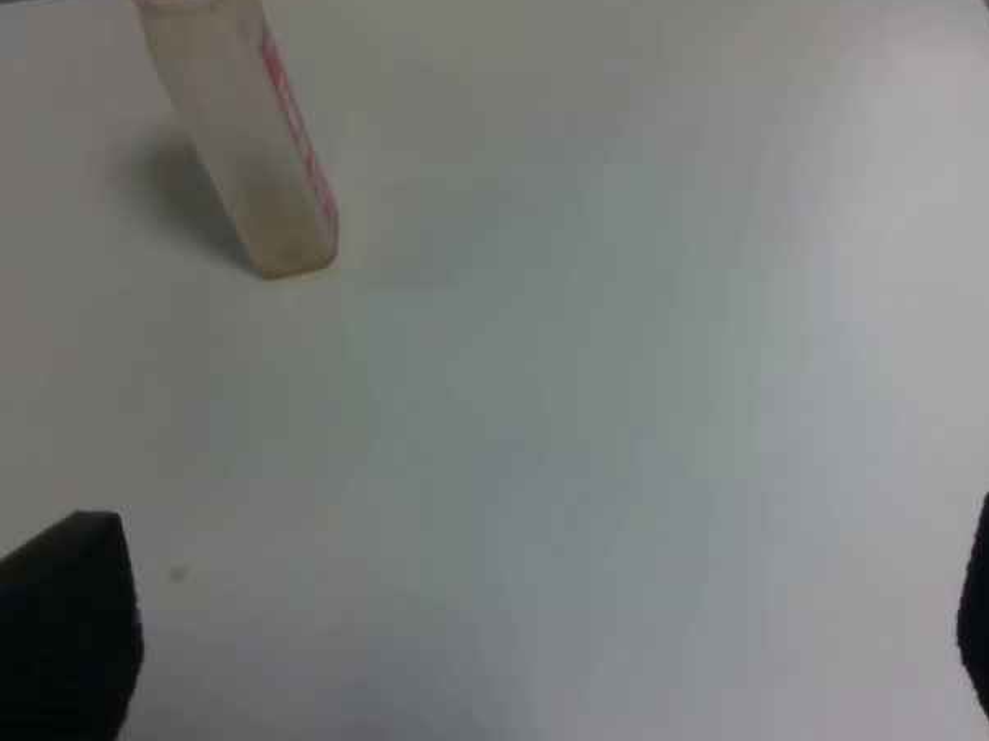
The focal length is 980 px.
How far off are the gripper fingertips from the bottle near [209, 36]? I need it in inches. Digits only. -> 10.8
